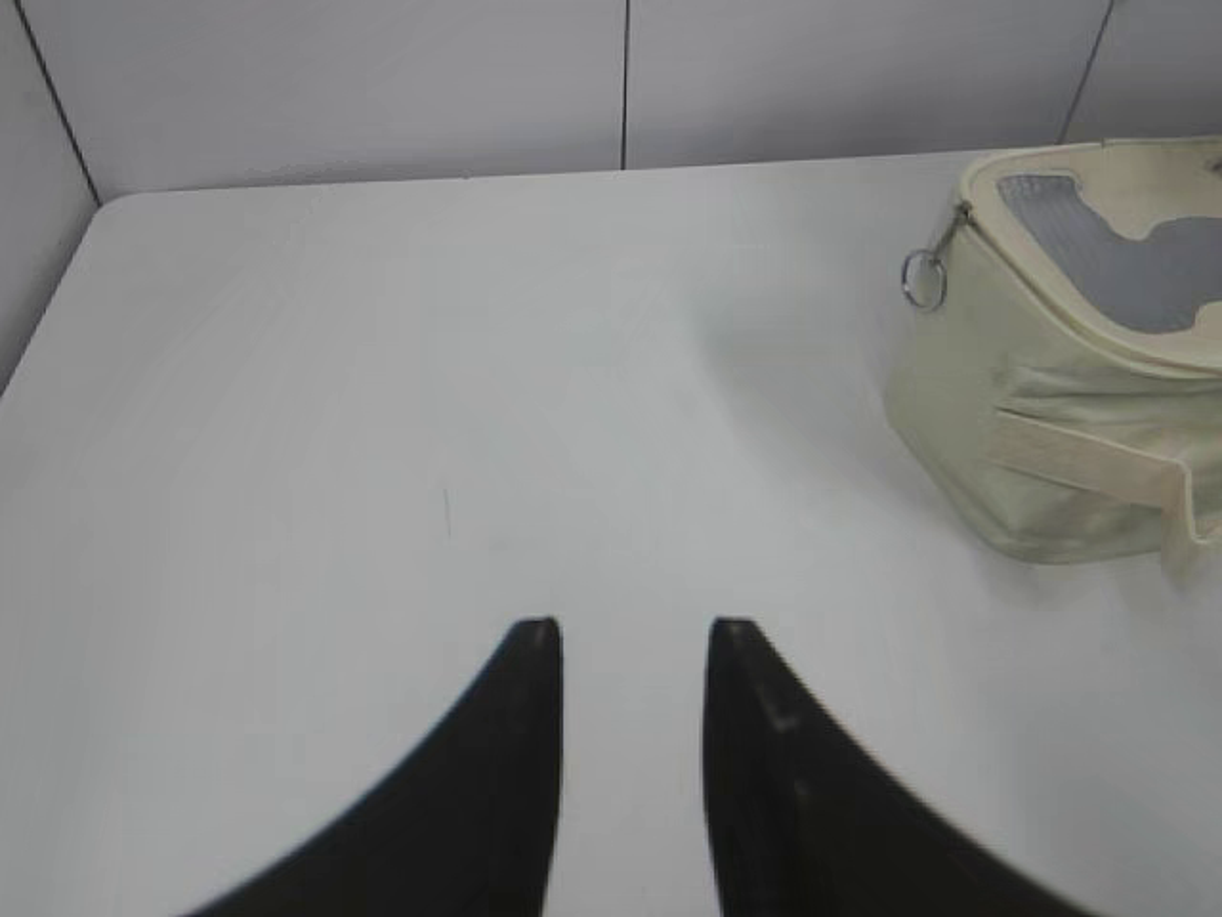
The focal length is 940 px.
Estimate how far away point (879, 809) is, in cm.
7.6
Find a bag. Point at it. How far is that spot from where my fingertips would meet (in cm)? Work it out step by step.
Where the fingertips would meet: pixel (628, 675), depth ≈ 12.0 cm
Bag: pixel (1068, 383), depth ≈ 36.6 cm
Forward = object depth − fingertip depth = 36.6 − 12.0 = 24.6 cm
Right of the fingertips ≈ 17.5 cm
Down from the fingertips ≈ -4.9 cm
Straight-line distance = √(forward² + right² + down²) = √(24.6² + 17.5² + (-4.9)²) = 30.6 cm
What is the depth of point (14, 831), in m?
0.344
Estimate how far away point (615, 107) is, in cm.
69.2
